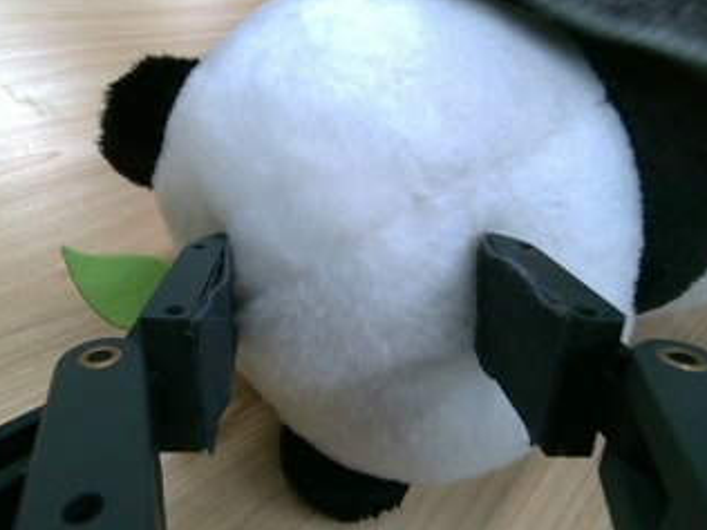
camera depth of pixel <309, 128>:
3.4 in
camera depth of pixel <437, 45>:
4.0 in
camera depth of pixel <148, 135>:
4.1 in
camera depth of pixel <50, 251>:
6.2 in
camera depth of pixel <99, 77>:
8.8 in
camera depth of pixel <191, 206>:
3.7 in
